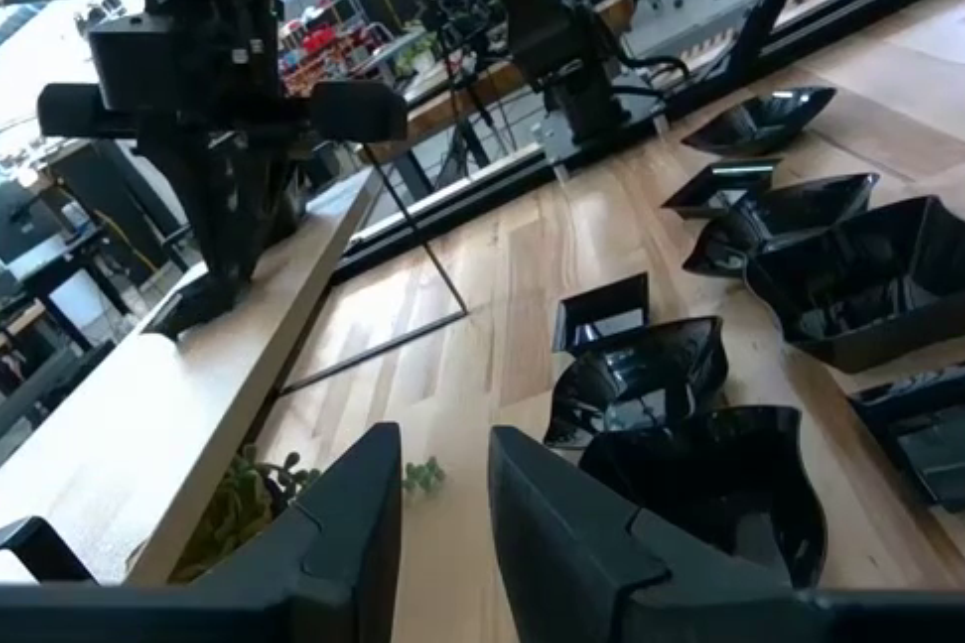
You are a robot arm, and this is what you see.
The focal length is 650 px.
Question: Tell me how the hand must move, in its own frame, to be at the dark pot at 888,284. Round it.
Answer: Right 0.24m; down 0.03m; forward 0.23m.

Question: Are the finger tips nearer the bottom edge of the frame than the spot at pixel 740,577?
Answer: No.

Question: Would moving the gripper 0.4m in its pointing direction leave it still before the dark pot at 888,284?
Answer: No.

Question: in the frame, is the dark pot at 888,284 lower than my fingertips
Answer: No.

